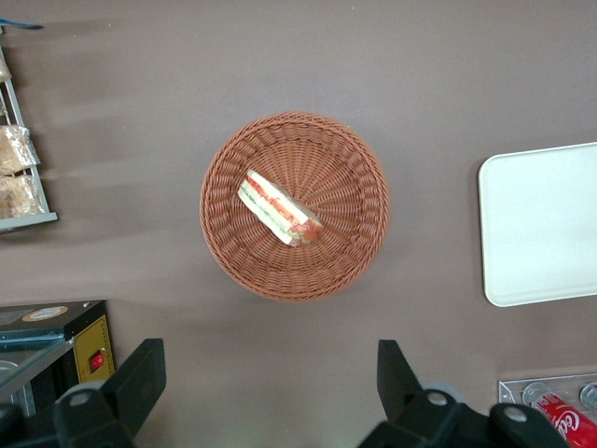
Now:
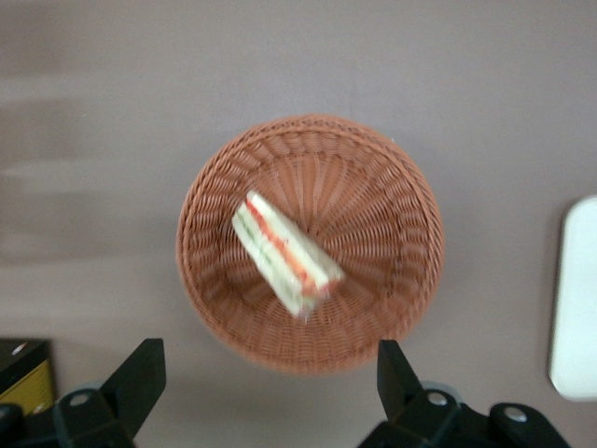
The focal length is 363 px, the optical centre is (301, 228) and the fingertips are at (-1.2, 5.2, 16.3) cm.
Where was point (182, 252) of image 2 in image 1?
[204, 217]
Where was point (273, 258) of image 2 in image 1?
[270, 210]
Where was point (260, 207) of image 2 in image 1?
[258, 179]
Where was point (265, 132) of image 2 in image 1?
[256, 126]
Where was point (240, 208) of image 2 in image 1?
[242, 184]
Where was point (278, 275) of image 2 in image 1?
[274, 221]
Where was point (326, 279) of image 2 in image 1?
[306, 218]
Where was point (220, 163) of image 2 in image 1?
[227, 151]
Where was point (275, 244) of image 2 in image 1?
[270, 201]
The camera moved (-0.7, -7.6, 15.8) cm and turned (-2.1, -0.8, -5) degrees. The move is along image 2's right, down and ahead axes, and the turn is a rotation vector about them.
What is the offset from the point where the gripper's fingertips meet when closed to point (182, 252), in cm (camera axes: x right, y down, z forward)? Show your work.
Same point in image 1: (204, 217)
Lens distortion: small
With the camera's turn undone = (204, 217) rotated by (2.1, 0.8, 5) degrees = (211, 196)
Disparity in y = 196 - 252 = -56 px
Pixels from centre = 196 - 228 = -32 px
Depth = (focal length * move down - pixels from centre * move ahead) / disparity = (363 * (-7.6) - (-32) * 15.8) / (-56) = (-2758.8 - (-505.6)) / (-56) = -2253.2 / (-56) = 40.2 cm
Right of the camera = (x - centre x) * depth / focal length = (182 - 301) * 40.2 / 363 = -13.2 cm
Down from the camera = (y - centre y) * depth / focal length = (252 - 228) * 40.2 / 363 = 2.7 cm
Offset = (right, down, depth) - fingertips = (-13.2, 2.7, 40.2) - (-1.2, 5.2, 16.3) = (-12.0, -2.5, 23.9) cm
Would the fingertips close on that exact spot? no
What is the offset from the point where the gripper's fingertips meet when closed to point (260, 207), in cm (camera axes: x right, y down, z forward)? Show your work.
Same point in image 1: (258, 179)
Lens distortion: small
With the camera's turn undone = (258, 179) rotated by (2.1, 0.8, 5) degrees = (268, 162)
Disparity in y = 162 - 207 = -45 px
Pixels from centre = 162 - 228 = -66 px
Depth = (focal length * move down - pixels from centre * move ahead) / disparity = (363 * (-7.6) - (-66) * 15.8) / (-45) = (-2758.8 - (-1042.8)) / (-45) = -1716 / (-45) = 38.1 cm
Right of the camera = (x - centre x) * depth / focal length = (260 - 301) * 38.1 / 363 = -4.3 cm
Down from the camera = (y - centre y) * depth / focal length = (207 - 228) * 38.1 / 363 = -2.2 cm
Offset = (right, down, depth) - fingertips = (-4.3, -2.2, 38.1) - (-1.2, 5.2, 16.3) = (-3.1, -7.4, 21.8) cm
Would the fingertips close on that exact spot? no
